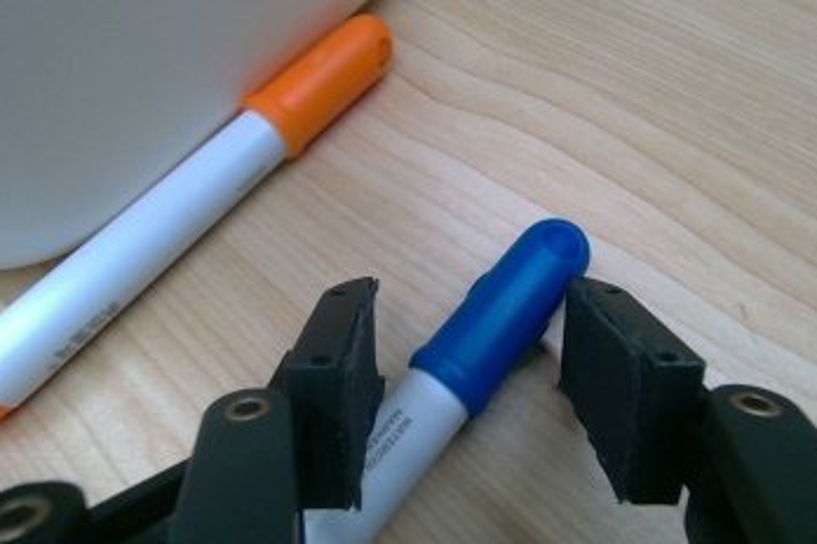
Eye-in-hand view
Prompt: Turn this picture upside down. Is the blue cap located at <496, 324> then on the right or left of the orange cap located at <327, 78>?
[A] left [B] right
Response: A

Prompt: Someone meant to say 'the left one' of the blue cap located at <496, 324> and the orange cap located at <327, 78>, as the camera sees them, but said 'the right one' by mistake. Which did they intend, the blue cap located at <496, 324> or the orange cap located at <327, 78>?
[A] the blue cap [B] the orange cap
Response: B

